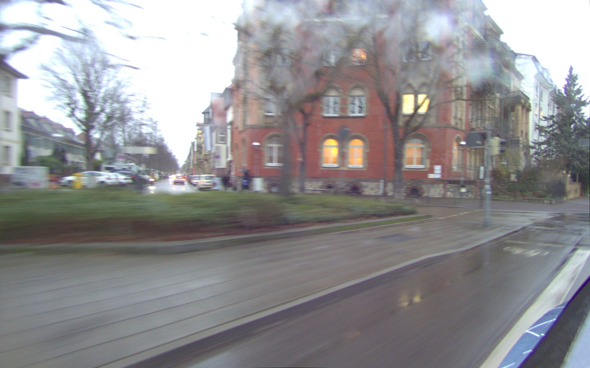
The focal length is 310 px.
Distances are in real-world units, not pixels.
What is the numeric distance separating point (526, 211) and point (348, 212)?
35.9ft

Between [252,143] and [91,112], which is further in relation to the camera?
[91,112]

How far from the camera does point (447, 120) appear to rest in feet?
73.2

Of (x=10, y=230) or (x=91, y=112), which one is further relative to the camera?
(x=91, y=112)

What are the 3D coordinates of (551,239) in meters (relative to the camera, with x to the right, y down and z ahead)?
(7.08, 1.54, 8.28)

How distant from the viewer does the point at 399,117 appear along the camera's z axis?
23.3 m

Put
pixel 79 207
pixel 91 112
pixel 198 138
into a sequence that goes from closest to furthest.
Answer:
pixel 79 207, pixel 91 112, pixel 198 138

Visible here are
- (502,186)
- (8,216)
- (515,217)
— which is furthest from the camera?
(502,186)

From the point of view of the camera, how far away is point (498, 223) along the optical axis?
37.1 feet

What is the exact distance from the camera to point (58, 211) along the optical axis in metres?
5.12

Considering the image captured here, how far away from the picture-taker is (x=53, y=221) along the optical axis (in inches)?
212

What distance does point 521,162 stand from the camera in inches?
1184

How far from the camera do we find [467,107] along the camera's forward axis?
2468 centimetres

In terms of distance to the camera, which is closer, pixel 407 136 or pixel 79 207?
pixel 79 207

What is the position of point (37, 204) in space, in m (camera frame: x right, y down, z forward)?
(-4.76, 0.44, 5.74)

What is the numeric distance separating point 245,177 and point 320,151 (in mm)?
6347

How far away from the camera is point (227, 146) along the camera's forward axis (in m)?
48.4

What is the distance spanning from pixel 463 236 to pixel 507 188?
722 inches

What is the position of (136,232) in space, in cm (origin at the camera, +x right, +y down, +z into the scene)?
(-275, 89, 543)

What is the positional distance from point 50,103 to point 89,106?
7.51m

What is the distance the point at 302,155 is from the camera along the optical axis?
21.6 metres

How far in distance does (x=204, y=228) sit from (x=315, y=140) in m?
19.4

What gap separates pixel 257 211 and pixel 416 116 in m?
19.7
